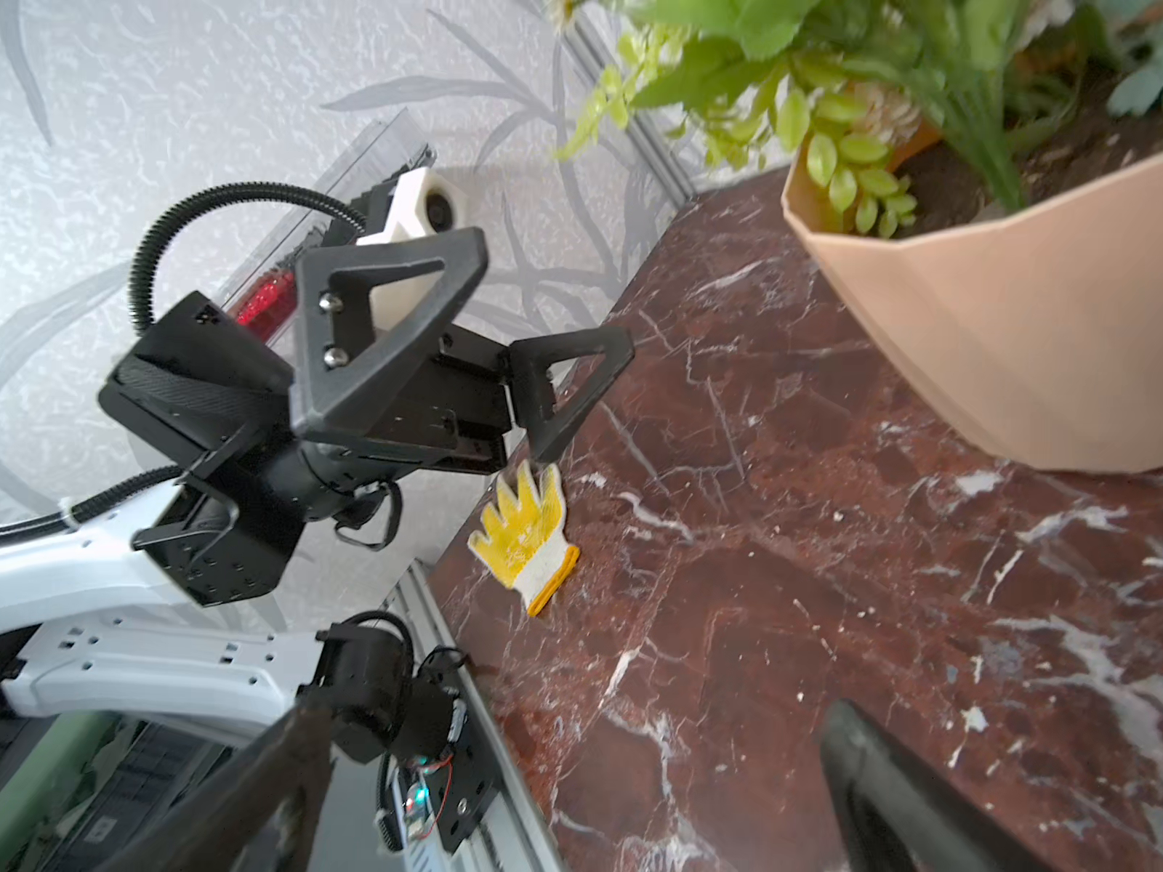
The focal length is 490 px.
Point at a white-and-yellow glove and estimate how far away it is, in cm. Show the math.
Position in the image: (521, 546)
Opposite edges: (490, 570), (565, 501)
Apparent size = sqrt((565 - 490)**2 + (570 - 501)**2) = 102 px
Real size ~ 12.3 cm
Depth = focal length * real size / apparent size = 490 * 12.3 / 102 = 59.1 cm
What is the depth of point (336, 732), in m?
0.393
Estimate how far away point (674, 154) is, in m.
0.799
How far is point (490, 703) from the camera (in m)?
0.474
